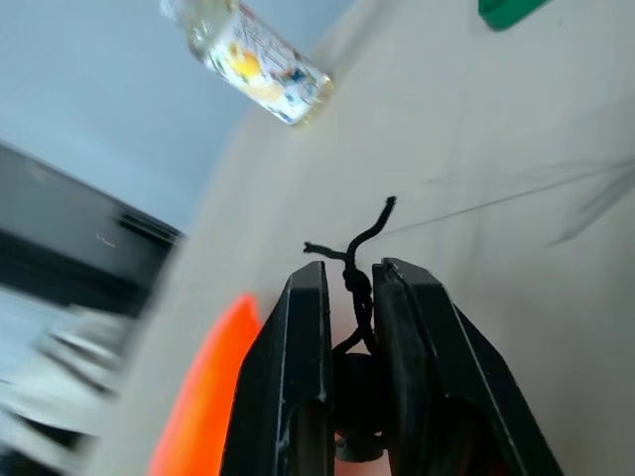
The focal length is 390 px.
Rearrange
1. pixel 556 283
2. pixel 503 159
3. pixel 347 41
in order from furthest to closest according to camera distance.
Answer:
pixel 347 41 → pixel 503 159 → pixel 556 283

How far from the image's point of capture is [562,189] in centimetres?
15.1

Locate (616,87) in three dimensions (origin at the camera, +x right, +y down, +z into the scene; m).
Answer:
(0.119, -0.058, 0.151)

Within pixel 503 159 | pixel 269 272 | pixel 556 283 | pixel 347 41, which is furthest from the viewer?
pixel 347 41

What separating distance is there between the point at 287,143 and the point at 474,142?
0.294 meters

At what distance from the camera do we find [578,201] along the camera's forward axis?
14.3 centimetres

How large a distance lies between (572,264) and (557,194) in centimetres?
3.1

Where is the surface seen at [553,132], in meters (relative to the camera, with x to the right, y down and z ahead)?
(0.103, -0.045, 0.166)

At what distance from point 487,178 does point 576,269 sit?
65 millimetres

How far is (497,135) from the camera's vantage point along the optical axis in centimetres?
19.2

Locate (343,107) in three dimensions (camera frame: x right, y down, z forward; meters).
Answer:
(0.029, -0.124, 0.372)

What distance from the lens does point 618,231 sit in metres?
0.127

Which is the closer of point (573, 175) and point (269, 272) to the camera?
point (573, 175)

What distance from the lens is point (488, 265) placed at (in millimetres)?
162

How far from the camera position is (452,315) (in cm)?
6.8

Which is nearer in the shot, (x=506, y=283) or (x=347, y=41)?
(x=506, y=283)

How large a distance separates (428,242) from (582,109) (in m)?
0.086

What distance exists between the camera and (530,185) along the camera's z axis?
0.163 m

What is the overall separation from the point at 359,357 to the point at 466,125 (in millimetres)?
177

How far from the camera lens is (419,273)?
0.081 meters

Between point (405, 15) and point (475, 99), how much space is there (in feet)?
0.597

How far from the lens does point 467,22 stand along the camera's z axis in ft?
0.855

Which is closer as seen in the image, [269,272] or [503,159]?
[503,159]
